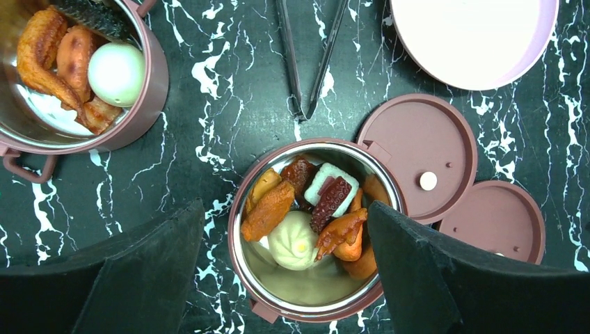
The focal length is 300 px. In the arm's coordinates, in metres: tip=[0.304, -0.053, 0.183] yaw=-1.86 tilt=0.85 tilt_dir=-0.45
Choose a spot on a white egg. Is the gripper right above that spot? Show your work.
White egg: at (116, 73)
Going straight down, the gripper lands at: (260, 182)
Offset right in the image ~ -0.116 m
Offset up in the image ~ 0.090 m
Image right, in the arm's axes = (cos(yaw), sin(yaw)) = (cos(-1.86), sin(-1.86)) = (-0.285, -0.958)
Image up, in the arm's axes = (-sin(yaw), cos(yaw)) = (0.958, -0.285)
Move = offset right * image right + offset up * image up = -0.116 * (-0.285, -0.958) + 0.090 * (0.958, -0.285) = (0.119, 0.085) m
New position = tip + move = (0.304, -0.053) + (0.119, 0.085) = (0.423, 0.032) m
Length of the move = sqrt(0.119**2 + 0.085**2) = 0.146 m
Lined up (within 0.02 m)? 0.146 >= 0.02, so no
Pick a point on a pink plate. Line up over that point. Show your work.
Pink plate: at (480, 63)
Going straight down, the gripper lands at: (260, 182)
Offset right in the image ~ 0.248 m
Offset up in the image ~ 0.129 m
Image right, in the arm's axes = (cos(yaw), sin(yaw)) = (cos(-1.86), sin(-1.86)) = (-0.285, -0.958)
Image up, in the arm's axes = (-sin(yaw), cos(yaw)) = (0.958, -0.285)
Move = offset right * image right + offset up * image up = 0.248 * (-0.285, -0.958) + 0.129 * (0.958, -0.285) = (0.053, -0.274) m
New position = tip + move = (0.304, -0.053) + (0.053, -0.274) = (0.357, -0.327) m
Length of the move = sqrt(0.053**2 + (-0.274)**2) = 0.279 m
Already lined up (within 0.02 m)? 0.279 >= 0.02, so no
